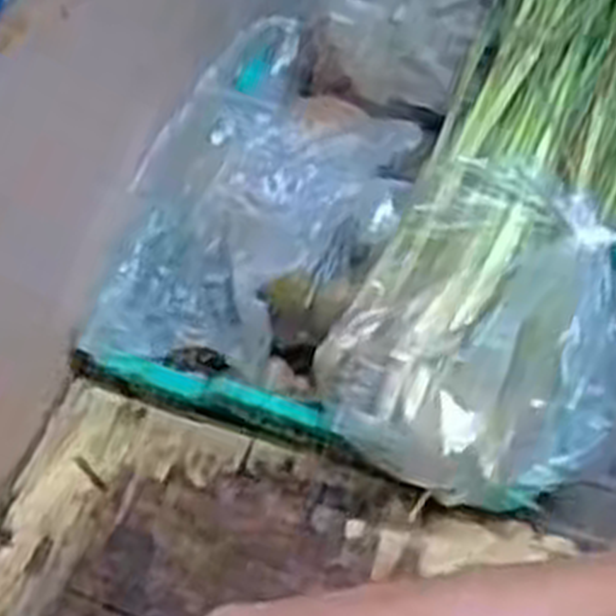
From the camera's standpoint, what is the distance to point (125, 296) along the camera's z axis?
0.85 metres

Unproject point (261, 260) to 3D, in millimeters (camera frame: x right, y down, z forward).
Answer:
(-29, -30, 831)

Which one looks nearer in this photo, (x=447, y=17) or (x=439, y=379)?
(x=439, y=379)

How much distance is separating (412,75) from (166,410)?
0.933 feet

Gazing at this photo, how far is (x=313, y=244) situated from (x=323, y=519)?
168mm

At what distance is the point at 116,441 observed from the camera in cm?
84.7

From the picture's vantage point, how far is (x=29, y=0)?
792 mm

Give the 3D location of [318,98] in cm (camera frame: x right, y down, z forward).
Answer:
(0.7, -14.4, 90.3)

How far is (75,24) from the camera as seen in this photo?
2.726ft

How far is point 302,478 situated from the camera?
83.7cm

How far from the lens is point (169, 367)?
856 millimetres

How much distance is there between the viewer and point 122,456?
2.758 feet

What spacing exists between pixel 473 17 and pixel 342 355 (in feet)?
0.99

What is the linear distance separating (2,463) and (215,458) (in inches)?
5.19

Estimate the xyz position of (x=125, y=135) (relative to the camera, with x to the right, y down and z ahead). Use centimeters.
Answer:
(-12.2, -11.6, 88.2)

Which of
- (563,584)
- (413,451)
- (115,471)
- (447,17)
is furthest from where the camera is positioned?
(447,17)

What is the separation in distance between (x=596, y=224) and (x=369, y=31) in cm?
20.4

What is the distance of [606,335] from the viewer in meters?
0.84

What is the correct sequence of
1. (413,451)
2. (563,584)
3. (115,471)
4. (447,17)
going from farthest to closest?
(447,17) → (115,471) → (413,451) → (563,584)

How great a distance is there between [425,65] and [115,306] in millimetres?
271

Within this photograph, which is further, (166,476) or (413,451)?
(166,476)

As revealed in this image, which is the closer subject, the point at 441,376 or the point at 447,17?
the point at 441,376

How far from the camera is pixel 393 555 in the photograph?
0.81 meters
